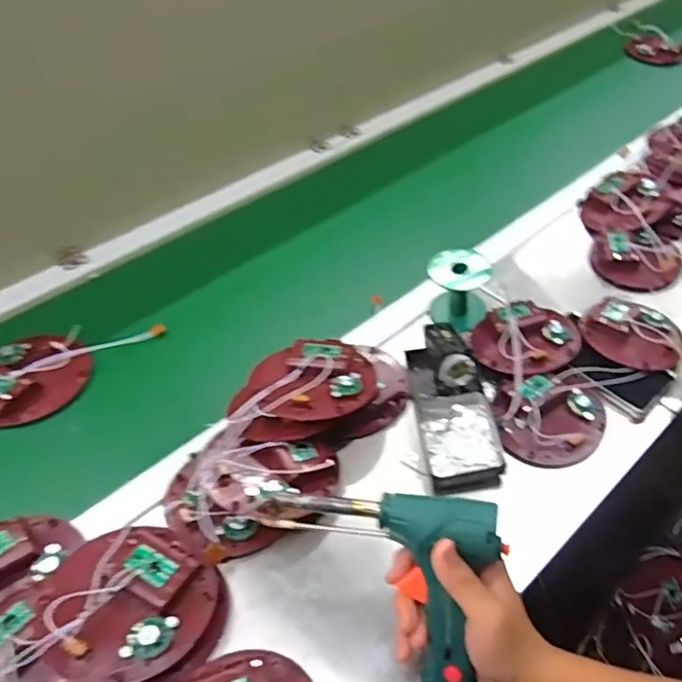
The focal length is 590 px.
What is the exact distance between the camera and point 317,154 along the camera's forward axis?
97.6 cm

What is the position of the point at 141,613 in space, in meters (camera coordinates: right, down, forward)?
(-0.148, 0.215, 0.482)

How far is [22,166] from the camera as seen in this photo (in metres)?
1.147

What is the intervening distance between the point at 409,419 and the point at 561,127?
2.832ft

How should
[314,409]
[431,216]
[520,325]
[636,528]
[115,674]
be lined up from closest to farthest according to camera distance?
1. [115,674]
2. [314,409]
3. [520,325]
4. [636,528]
5. [431,216]

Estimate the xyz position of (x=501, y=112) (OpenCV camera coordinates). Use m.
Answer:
(0.320, -0.431, 1.145)

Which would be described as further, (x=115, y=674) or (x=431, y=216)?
(x=431, y=216)

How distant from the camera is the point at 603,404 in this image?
23.13 inches

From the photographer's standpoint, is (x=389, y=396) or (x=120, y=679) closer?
(x=120, y=679)

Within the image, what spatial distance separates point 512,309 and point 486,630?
38.9cm

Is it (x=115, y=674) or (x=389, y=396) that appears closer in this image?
(x=115, y=674)

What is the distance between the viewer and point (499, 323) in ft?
2.118

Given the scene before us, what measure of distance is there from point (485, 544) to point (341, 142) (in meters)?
0.783

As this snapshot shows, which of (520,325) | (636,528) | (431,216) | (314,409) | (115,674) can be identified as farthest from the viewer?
(431,216)

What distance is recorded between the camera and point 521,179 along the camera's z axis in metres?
1.196

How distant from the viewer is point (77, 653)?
18.00 inches

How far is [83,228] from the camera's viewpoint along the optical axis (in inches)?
48.51

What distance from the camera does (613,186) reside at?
0.789 m

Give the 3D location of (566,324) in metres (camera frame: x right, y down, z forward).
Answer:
(0.262, -0.020, 0.643)

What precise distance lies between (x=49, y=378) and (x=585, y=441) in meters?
0.554

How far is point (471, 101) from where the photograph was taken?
111.8cm

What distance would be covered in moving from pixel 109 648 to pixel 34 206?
2.925 feet

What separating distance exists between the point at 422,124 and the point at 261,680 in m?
0.950
